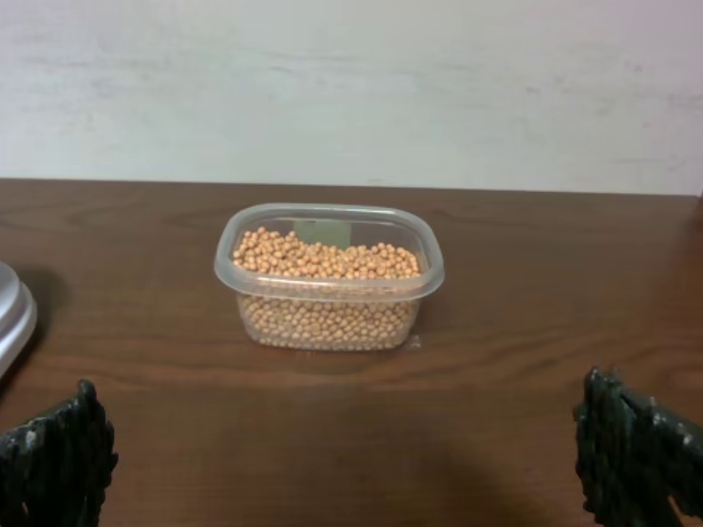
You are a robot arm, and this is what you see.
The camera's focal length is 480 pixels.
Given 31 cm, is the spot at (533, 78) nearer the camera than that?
no
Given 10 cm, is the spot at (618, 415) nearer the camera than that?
yes
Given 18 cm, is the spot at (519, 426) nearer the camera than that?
no
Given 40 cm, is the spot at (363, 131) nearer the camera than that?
no
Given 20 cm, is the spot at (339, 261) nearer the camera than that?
no
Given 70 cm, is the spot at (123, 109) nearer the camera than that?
yes
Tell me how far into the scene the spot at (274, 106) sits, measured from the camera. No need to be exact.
Along the camera's viewing axis, the spot at (274, 106) is 56 cm out.
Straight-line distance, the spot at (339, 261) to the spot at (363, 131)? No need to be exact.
Measured in 3D, the distance from the spot at (339, 261) to the spot at (363, 131) is 28 cm.
